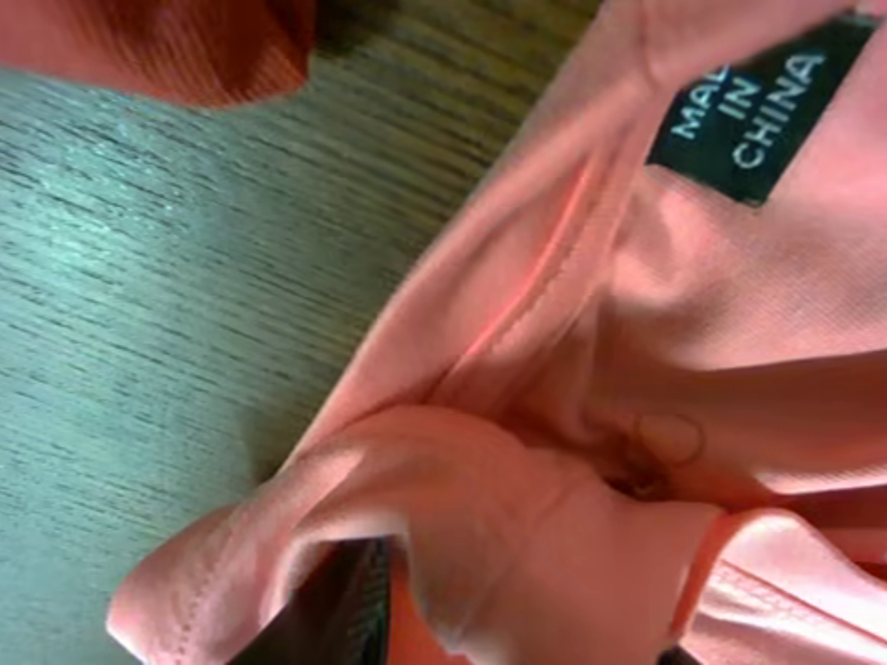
### Tell me how far into the scene the pink cloth near (775, 362) sits, measured from the camera. Give it in metres.
The camera is 0.069 metres from the pink cloth near (775, 362).

### left or right for the pink cloth near (775, 362)
The answer is right.

### Looking at the wrist camera feed, what's the up/down separation between the pink cloth near (775, 362) and the gripper's pointing line (metres)?
Estimate: 0.039 metres up.

